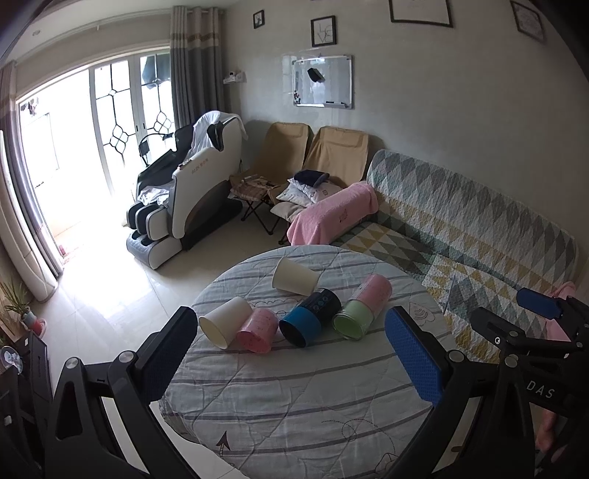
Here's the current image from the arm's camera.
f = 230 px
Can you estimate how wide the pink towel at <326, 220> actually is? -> around 21.1 cm
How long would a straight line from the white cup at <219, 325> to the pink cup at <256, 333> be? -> around 6.6 cm
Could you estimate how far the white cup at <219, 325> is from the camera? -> around 35.2 cm
